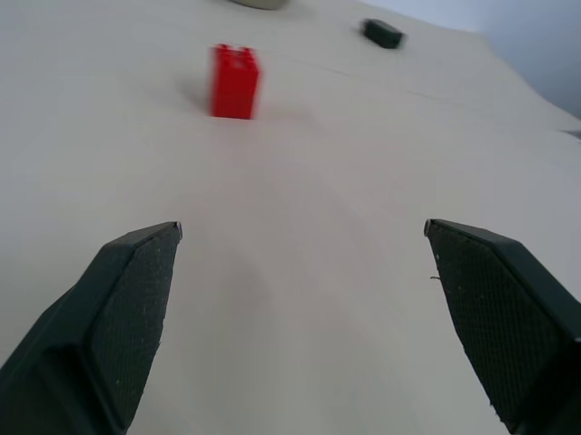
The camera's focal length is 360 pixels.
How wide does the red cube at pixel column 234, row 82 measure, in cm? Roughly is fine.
About 3 centimeters

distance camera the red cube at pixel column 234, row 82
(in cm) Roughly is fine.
About 24 centimeters

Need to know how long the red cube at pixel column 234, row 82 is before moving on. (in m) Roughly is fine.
About 0.05 meters

